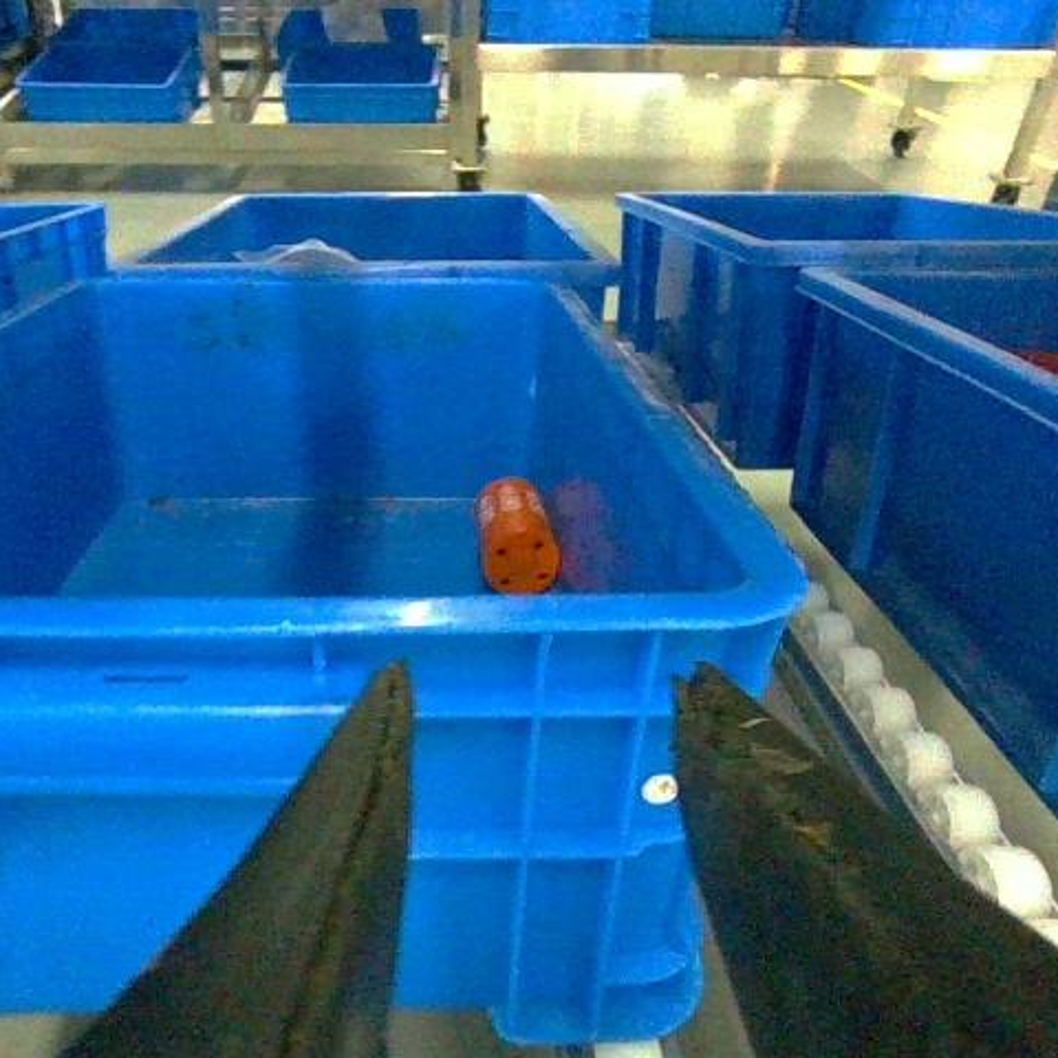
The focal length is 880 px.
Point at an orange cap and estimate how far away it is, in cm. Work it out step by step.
Location: (521, 556)
Edges: (481, 540), (551, 531)
Size in the image = √((551 − 481)² + (540 − 531)²) = 71 px
Actual size ≈ 3.9 cm
Distance = focal length × actual size / size in the image = 880 × 3.9 / 71 = 48.3 cm
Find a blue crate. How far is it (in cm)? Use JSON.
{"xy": [252, 497], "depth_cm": 62.7}
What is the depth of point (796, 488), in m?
0.621
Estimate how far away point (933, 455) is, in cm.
45.7
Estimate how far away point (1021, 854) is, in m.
0.358
